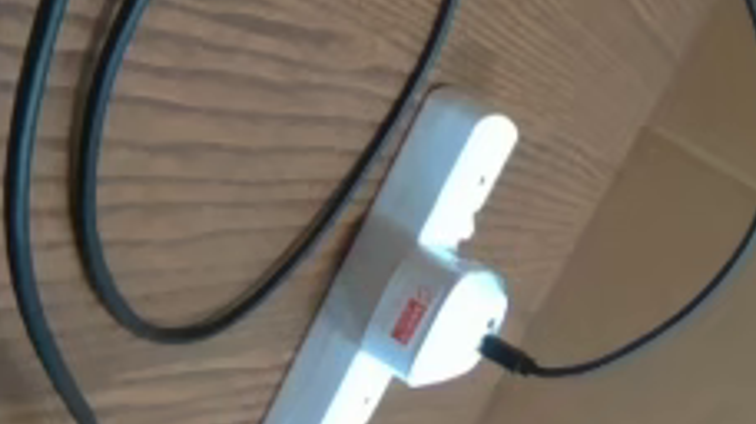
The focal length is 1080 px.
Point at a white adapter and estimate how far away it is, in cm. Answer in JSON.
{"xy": [412, 306], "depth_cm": 40.8}
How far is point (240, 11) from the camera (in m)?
0.277
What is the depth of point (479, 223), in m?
0.558
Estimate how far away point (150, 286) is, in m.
0.310
